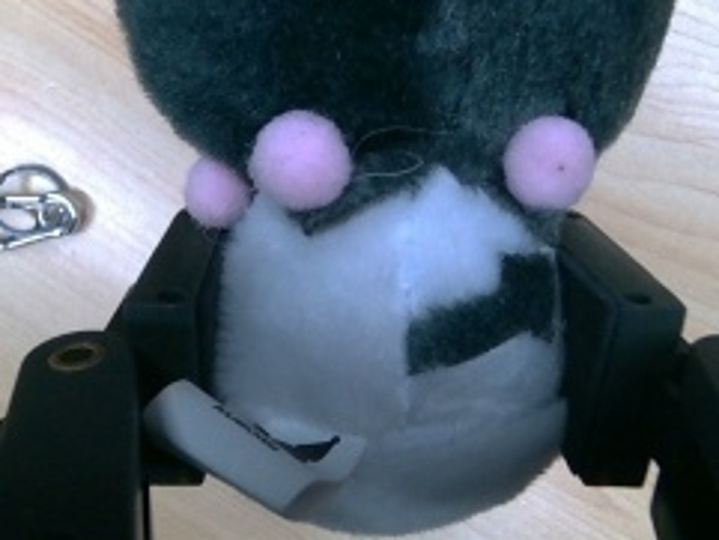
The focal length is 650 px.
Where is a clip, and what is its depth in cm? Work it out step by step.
Location: (52, 210)
Endpoints: (7, 170), (31, 244)
Span in the image = sqrt((31 - 7)^2 + (244 - 170)^2) = 78 px
Actual span: about 3.2 cm
Depth = focal length * actual span / span in the image = 650 * 3.2 / 78 = 26.7 cm
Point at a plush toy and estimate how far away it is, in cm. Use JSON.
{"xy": [395, 22], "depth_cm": 6.9}
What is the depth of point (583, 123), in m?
0.076
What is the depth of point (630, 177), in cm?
24.4
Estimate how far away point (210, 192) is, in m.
0.082
